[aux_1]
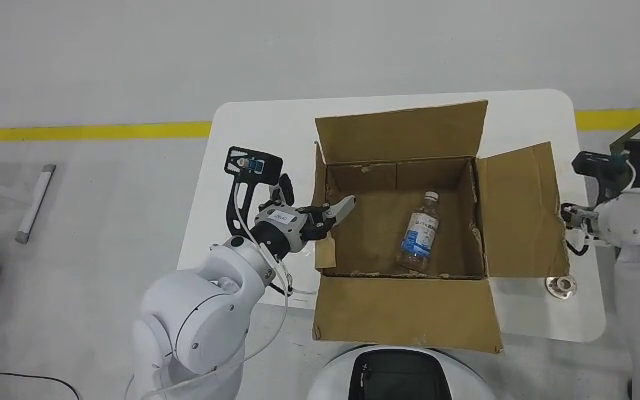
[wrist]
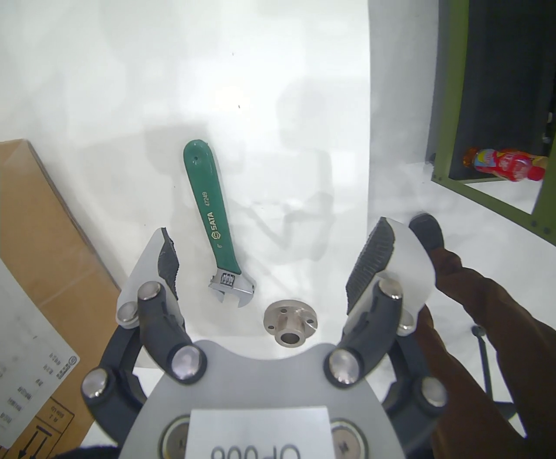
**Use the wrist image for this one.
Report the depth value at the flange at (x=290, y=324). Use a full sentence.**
The depth of the flange at (x=290, y=324) is 19.8 centimetres.

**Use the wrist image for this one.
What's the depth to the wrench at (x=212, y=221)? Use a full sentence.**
The wrench at (x=212, y=221) has a depth from the camera of 16.4 centimetres.

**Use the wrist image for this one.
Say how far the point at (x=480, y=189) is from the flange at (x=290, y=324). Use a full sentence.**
From the point at (x=480, y=189) to the flange at (x=290, y=324) it is 96.2 centimetres.

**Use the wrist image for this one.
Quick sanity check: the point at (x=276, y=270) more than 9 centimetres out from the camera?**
Yes.

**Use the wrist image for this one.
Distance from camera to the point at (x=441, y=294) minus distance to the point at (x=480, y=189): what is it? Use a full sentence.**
The extra depth of the point at (x=441, y=294) over the point at (x=480, y=189) is 20.4 centimetres.

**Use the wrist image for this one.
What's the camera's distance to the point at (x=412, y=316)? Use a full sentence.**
The range from the camera to the point at (x=412, y=316) is 7.3 centimetres.

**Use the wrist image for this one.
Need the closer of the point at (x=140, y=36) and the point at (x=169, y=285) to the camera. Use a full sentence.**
For the point at (x=140, y=36) versus the point at (x=169, y=285), closer to the camera is the point at (x=169, y=285).

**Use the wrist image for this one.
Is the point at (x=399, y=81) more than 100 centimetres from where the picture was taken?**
No.

